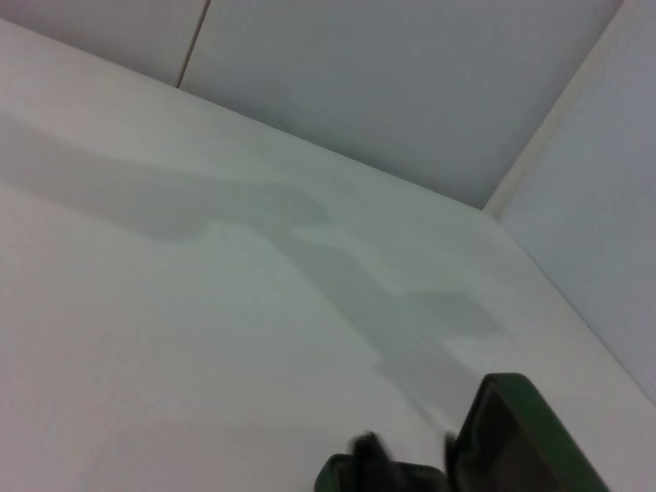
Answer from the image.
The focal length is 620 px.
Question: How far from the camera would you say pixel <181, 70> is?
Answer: The depth is 54.5 centimeters.

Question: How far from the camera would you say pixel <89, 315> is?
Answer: The depth is 25.7 centimeters.

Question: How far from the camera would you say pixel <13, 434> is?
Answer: The depth is 19.7 centimeters.

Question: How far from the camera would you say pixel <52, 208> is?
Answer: The depth is 31.1 centimeters.

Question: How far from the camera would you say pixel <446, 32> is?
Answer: The depth is 58.5 centimeters.

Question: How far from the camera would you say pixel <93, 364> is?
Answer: The depth is 23.7 centimeters.

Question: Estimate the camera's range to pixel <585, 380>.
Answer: The camera is 45.3 centimeters from pixel <585, 380>.

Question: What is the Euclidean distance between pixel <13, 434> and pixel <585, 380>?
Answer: approx 38.3 centimeters

